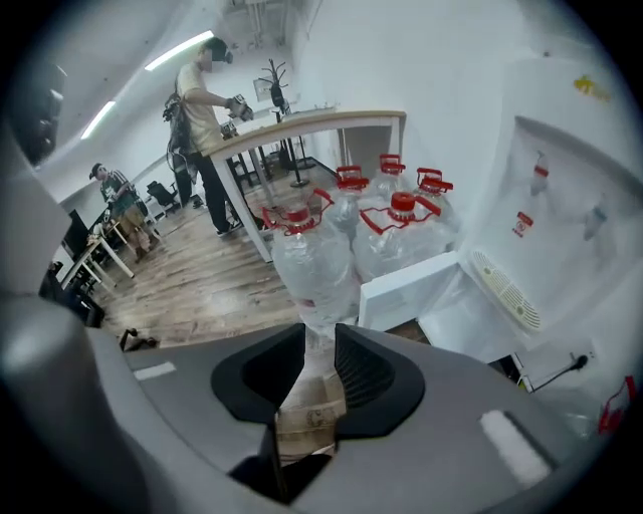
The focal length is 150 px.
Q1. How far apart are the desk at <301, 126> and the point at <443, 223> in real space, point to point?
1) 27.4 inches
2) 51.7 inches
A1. 1) 27.4 inches

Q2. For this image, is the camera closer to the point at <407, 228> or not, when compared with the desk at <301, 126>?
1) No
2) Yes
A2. 2) Yes

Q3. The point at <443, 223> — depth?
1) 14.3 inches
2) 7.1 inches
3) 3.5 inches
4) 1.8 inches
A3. 1) 14.3 inches

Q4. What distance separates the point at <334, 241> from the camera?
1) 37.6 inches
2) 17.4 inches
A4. 2) 17.4 inches

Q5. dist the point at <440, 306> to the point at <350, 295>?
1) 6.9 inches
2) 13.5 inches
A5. 2) 13.5 inches

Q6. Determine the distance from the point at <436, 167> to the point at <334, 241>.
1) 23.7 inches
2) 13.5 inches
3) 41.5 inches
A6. 1) 23.7 inches

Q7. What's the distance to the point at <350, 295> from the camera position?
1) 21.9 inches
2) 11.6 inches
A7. 1) 21.9 inches

